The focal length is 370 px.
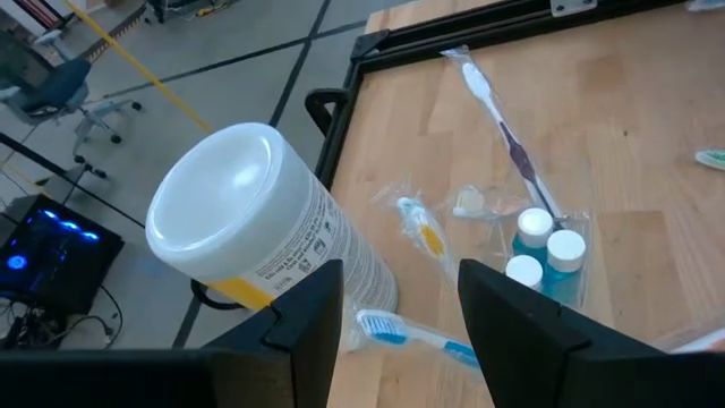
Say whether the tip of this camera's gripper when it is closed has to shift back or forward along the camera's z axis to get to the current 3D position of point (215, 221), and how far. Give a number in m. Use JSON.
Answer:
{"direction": "forward", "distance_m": 0.095}

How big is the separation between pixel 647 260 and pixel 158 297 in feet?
6.357

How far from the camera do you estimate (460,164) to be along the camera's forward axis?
427mm

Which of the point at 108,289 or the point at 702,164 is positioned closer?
the point at 702,164

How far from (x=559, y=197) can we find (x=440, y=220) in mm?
119

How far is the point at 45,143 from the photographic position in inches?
131.19

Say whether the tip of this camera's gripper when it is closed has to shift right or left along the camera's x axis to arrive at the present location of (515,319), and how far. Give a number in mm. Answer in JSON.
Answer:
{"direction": "right", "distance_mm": 20}

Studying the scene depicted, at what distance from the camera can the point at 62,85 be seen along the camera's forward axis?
8.723ft

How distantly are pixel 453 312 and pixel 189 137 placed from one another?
8.334 ft

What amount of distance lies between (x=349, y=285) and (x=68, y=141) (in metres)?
3.897

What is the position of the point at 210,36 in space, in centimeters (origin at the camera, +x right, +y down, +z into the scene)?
(-142.5, -156.5, 334.0)

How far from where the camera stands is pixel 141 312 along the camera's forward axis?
1735 mm

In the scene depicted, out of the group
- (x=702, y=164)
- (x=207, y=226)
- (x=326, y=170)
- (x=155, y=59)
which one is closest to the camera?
(x=207, y=226)

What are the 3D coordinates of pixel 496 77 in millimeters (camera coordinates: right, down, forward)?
(173, -171, 481)

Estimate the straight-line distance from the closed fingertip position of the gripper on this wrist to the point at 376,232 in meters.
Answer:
0.312

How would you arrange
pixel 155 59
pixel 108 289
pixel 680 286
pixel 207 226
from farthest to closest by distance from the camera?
pixel 155 59 > pixel 108 289 > pixel 680 286 > pixel 207 226

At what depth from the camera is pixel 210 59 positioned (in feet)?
10.029

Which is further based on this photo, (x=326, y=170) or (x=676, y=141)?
(x=326, y=170)

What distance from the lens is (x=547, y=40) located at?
1.580 ft

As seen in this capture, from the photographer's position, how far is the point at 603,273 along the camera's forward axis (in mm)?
307

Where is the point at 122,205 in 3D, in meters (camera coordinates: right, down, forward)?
(-1.551, -0.011, 2.326)

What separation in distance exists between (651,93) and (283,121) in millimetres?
1945

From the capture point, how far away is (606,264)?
0.310 meters

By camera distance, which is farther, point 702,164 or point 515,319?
point 702,164

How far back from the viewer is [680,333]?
0.265m

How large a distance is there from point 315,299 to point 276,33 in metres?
3.129

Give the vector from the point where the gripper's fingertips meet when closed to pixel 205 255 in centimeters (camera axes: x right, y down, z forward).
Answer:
(-9.7, 0.7, 9.0)
